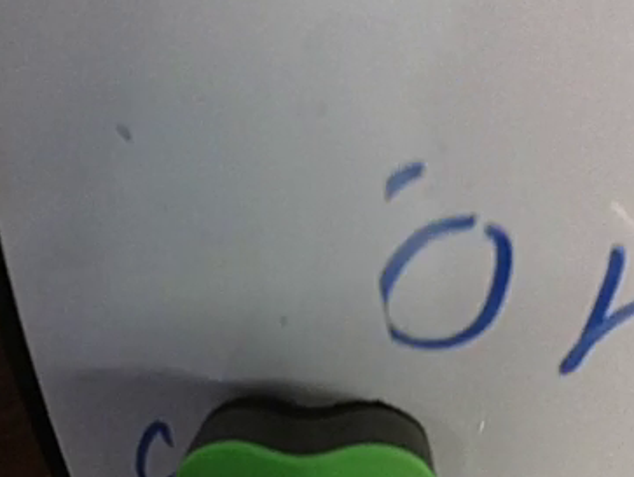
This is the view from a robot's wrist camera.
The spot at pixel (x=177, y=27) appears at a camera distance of 6.5 centimetres.
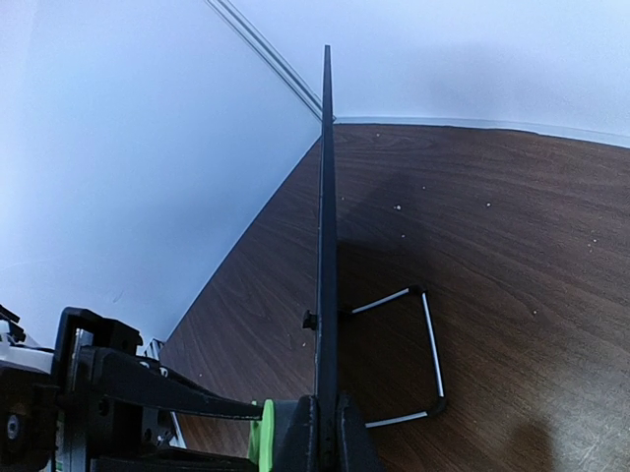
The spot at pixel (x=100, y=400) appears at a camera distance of 10.9 centimetres.
